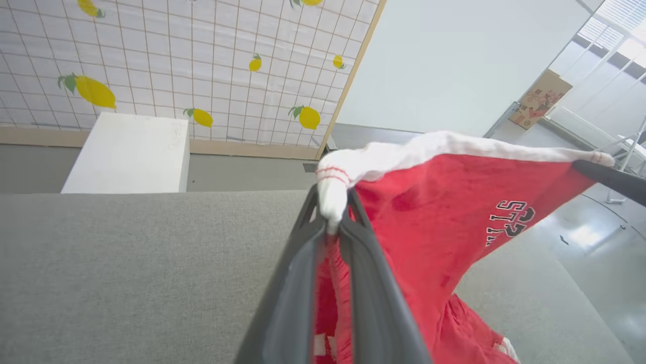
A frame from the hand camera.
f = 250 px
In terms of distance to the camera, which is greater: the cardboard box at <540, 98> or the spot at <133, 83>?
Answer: cardboard box at <540, 98>
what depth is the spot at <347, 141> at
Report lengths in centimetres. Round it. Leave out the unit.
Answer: 118
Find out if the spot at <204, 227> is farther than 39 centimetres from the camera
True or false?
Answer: False.
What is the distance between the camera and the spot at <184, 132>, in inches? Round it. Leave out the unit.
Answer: 27
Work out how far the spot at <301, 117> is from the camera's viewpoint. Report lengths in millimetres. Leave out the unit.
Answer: 830
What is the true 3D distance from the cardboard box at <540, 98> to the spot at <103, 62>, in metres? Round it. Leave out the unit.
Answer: 3.08
